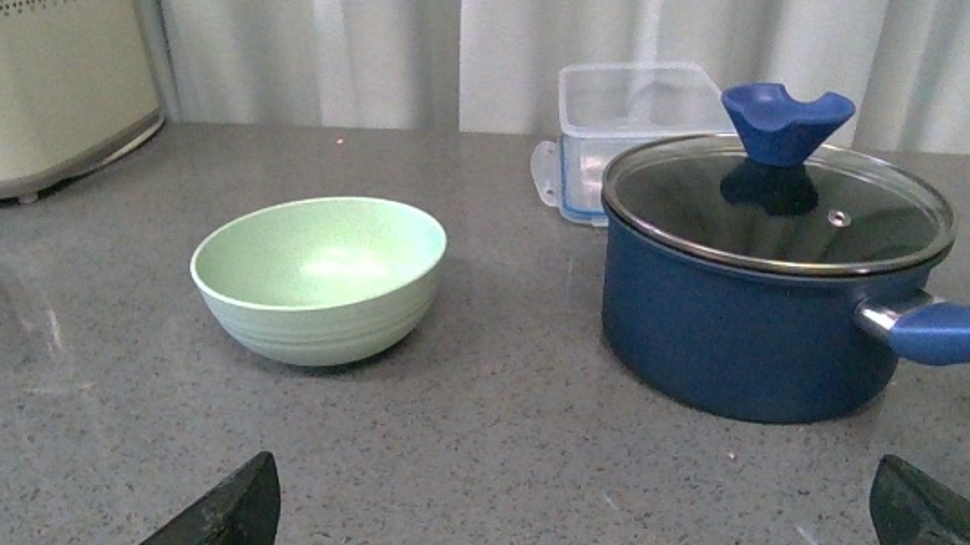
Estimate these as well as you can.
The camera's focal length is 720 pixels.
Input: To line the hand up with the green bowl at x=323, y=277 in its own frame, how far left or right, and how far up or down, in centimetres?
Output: Left by 11.9 centimetres, down by 13.5 centimetres
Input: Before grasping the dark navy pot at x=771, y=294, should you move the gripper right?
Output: Yes
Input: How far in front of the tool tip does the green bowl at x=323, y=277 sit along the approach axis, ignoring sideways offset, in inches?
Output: 12.5 inches
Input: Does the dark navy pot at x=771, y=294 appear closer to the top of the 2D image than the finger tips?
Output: Yes
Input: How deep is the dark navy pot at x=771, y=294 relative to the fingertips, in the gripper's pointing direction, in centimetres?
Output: 19.3 centimetres
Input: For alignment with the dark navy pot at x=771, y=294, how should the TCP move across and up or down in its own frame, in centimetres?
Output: Right by 10.6 centimetres, down by 7.7 centimetres
